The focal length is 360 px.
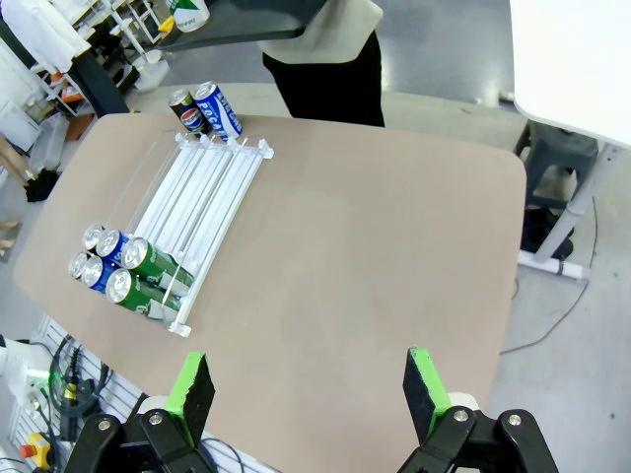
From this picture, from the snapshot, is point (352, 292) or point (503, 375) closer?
point (352, 292)

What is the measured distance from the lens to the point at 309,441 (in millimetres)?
442

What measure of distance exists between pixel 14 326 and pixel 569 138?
11.212 feet

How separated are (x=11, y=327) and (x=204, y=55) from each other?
8.646 ft

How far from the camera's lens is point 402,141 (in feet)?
1.993

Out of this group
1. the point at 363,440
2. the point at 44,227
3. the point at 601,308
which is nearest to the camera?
the point at 363,440

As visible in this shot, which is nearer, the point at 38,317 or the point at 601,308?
the point at 601,308

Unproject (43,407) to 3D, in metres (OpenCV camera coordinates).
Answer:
(-0.729, 0.434, 0.686)

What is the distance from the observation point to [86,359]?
2.510 feet

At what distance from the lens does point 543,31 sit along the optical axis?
2.211 feet

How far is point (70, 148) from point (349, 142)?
3044mm

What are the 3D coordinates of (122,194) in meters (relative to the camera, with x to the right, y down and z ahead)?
(-0.455, -0.119, 0.753)

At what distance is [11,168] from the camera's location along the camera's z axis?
2164 mm

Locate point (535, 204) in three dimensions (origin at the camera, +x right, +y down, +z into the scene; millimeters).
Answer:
(931, -174, 1320)

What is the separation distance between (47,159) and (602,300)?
3.861 metres

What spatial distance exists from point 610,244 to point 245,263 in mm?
1590

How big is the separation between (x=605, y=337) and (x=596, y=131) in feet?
3.443

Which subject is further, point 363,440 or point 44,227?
point 44,227

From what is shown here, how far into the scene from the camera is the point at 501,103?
1.676 metres

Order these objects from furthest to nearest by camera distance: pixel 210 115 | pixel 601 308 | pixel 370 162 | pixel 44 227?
pixel 601 308
pixel 44 227
pixel 210 115
pixel 370 162

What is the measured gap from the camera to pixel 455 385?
426 millimetres

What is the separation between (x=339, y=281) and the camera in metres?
0.531

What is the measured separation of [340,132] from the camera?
0.650 metres
